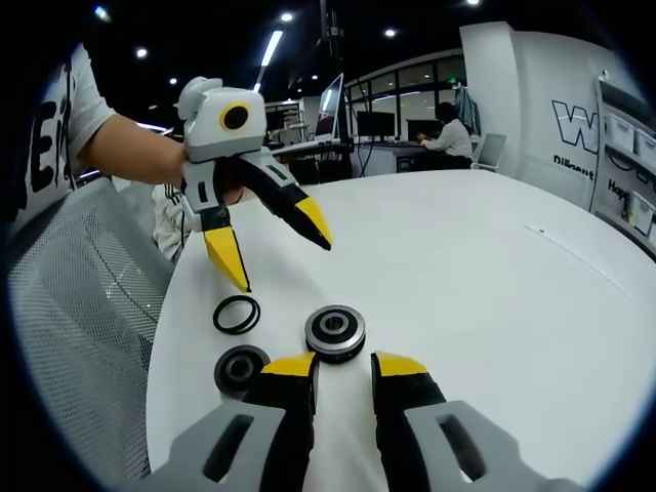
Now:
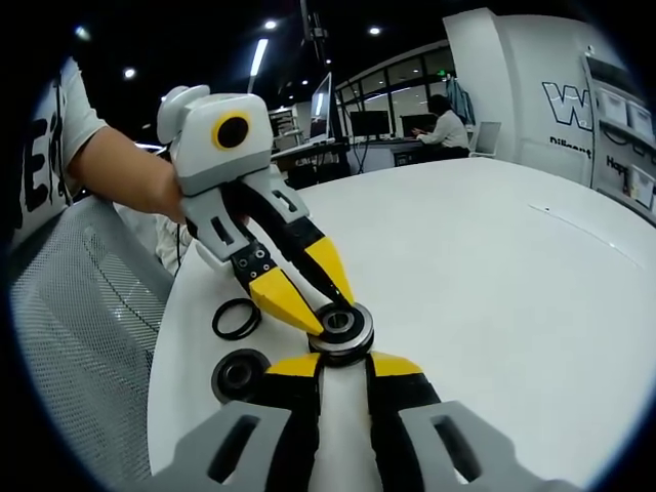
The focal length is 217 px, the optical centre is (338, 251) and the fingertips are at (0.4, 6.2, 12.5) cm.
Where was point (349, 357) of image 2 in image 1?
[342, 358]
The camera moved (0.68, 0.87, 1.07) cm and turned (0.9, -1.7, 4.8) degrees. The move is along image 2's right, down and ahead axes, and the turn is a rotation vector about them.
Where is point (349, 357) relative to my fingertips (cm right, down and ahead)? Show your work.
Same point in image 1: (342, 358)
Lens distortion: too large to triangulate
Depth ≈ 11.6 cm
Right of the camera ≈ 0.6 cm
Down from the camera ≈ 6.2 cm
From the fingertips = (right, down, depth) - fingertips = (0.6, 6.2, 11.6) - (0.4, 6.2, 12.5) = (0.2, 0.0, -0.9) cm
Between the fingers? yes
